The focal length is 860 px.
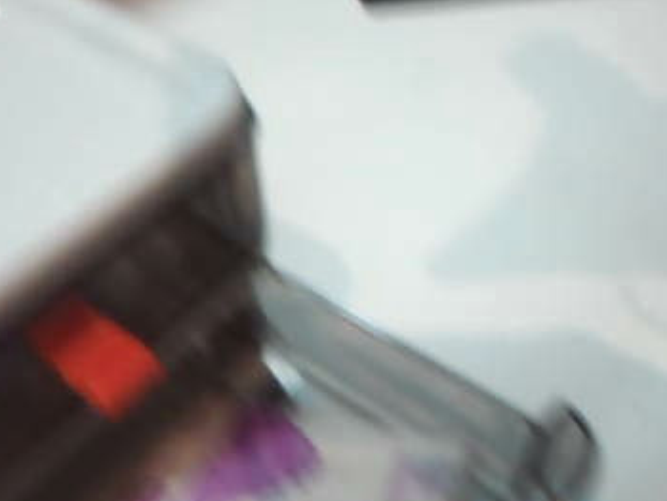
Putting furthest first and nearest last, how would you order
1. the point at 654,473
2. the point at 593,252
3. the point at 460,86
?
the point at 460,86, the point at 593,252, the point at 654,473

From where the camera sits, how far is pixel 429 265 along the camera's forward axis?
1.174 ft

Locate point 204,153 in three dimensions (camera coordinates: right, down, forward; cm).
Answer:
(-2.7, -2.1, 18.7)

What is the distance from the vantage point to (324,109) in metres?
0.427

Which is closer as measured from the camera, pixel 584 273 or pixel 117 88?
pixel 117 88

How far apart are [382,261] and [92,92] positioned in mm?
187

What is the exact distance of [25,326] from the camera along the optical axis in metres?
0.178

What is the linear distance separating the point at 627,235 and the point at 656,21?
5.86 inches

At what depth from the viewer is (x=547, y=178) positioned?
387 millimetres

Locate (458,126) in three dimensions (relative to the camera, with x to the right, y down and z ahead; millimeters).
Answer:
(58, -58, 413)

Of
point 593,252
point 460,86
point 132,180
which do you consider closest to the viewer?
point 132,180

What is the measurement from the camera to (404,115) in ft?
1.381

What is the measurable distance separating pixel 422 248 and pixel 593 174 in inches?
3.41

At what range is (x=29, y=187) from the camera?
0.574ft

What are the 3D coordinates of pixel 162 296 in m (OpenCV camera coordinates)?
(-0.043, 0.012, 0.218)

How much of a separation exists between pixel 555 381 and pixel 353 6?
25.3 cm

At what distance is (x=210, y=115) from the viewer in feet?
0.612

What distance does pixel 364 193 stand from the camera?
388mm

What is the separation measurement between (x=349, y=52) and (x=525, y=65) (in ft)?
0.290

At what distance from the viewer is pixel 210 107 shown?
0.617 ft

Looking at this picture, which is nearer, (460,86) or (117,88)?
(117,88)

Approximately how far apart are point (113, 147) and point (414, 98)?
0.876 feet

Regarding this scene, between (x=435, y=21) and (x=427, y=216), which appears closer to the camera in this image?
(x=427, y=216)
